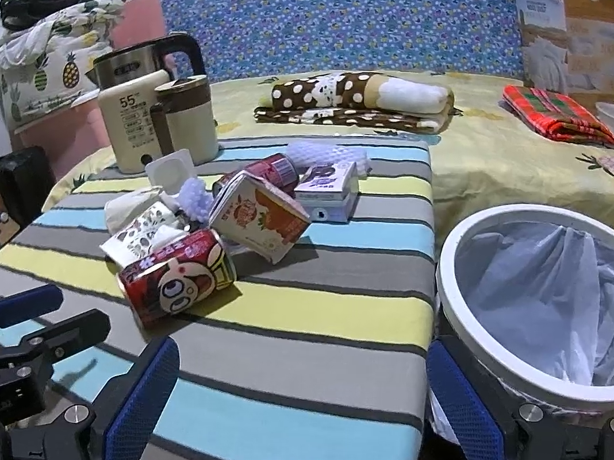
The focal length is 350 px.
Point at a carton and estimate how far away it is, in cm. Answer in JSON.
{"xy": [258, 217], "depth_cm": 28.2}
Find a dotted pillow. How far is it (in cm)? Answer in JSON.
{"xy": [353, 97], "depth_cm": 82.4}
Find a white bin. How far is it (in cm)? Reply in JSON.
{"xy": [558, 304], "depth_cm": 32.2}
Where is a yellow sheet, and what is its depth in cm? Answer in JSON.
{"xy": [538, 171], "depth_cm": 55.7}
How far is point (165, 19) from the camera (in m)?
1.41
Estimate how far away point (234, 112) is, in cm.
106.9
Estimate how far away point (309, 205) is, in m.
0.35
